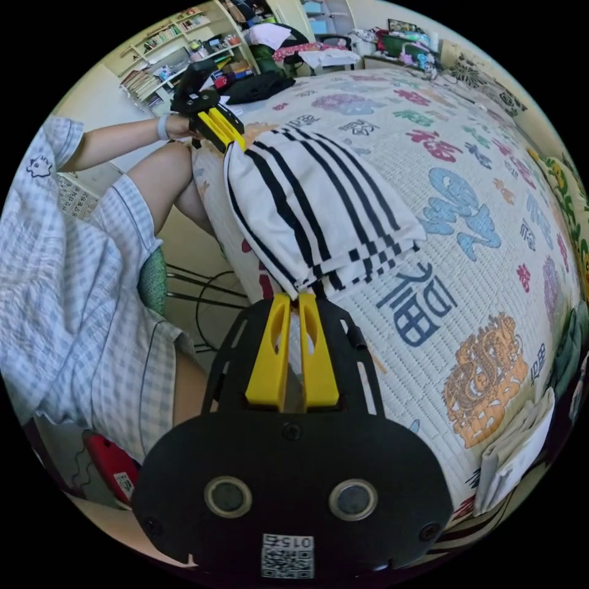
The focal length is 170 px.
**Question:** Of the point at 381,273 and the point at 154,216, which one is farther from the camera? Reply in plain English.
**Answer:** The point at 154,216.

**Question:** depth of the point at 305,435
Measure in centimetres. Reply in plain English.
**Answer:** The depth is 4.3 cm.

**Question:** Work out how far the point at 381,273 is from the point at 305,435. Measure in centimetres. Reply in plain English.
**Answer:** I get 16.9 cm.

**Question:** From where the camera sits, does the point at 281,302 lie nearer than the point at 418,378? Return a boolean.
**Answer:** True

